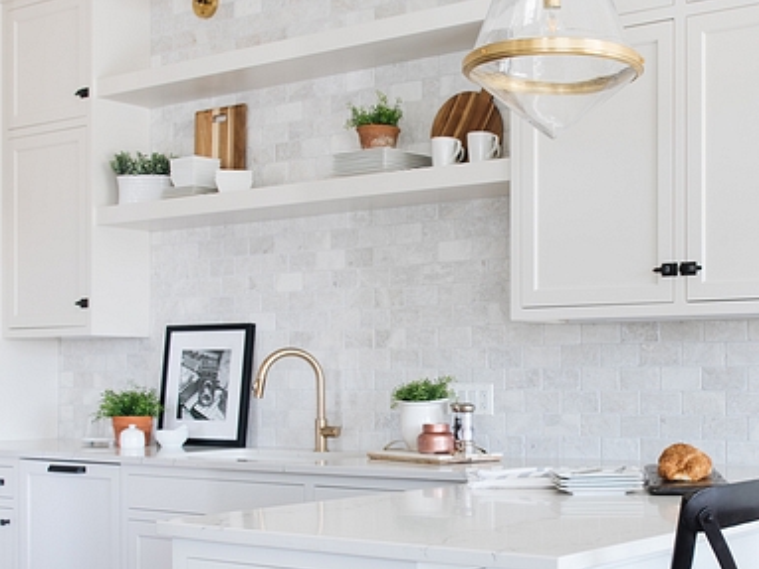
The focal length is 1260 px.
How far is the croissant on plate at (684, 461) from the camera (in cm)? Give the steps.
Edge pixels: (656, 463), (713, 463)
Real span ≈ 13.5 cm
Span in the image = 713 - 656 = 57 px
Depth = focal length * real span / span in the image = 1260 * 13.5 / 57 = 298.4 cm
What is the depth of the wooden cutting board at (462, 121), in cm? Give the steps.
Edge pixels: (431, 124), (503, 124)
Real span ≈ 24.6 cm
Span in the image = 503 - 431 = 72 px
Depth = focal length * real span / span in the image = 1260 * 24.6 / 72 = 430.5 cm
